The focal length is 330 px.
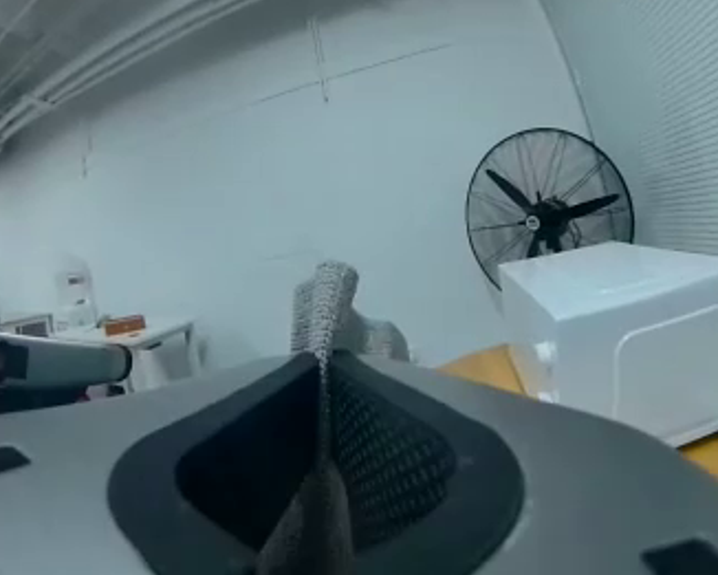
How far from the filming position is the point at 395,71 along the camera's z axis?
172.1 cm

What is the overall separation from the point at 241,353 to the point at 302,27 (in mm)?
2312

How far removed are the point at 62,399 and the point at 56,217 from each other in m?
3.827

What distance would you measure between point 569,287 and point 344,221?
1593 millimetres

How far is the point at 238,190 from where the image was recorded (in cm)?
208.3

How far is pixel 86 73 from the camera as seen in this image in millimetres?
1739

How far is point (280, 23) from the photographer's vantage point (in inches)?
71.16

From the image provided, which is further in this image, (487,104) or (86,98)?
(86,98)

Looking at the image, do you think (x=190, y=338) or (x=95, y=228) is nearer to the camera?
(x=190, y=338)

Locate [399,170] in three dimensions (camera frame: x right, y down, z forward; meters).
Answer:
(0.245, -0.657, 1.833)

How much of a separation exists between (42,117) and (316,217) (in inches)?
146.89

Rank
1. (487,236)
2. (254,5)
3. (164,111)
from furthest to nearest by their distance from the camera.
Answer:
(164,111) > (254,5) > (487,236)

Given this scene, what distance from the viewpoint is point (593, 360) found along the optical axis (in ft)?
1.285

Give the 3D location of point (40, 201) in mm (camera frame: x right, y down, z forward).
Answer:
(-3483, -711, 2657)

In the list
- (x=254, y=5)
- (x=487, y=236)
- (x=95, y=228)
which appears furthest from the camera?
(x=95, y=228)

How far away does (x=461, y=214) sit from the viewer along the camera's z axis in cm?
180.3

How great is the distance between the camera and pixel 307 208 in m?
1.998

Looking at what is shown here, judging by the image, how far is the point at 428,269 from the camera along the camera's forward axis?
1.905m

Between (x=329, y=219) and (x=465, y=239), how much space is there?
80.1cm

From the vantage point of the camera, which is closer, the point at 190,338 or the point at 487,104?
the point at 487,104

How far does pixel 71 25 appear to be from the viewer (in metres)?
1.634

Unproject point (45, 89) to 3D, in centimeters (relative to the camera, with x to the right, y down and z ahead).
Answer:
(-267.7, -149.9, 176.0)

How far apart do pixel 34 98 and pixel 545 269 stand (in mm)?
3725
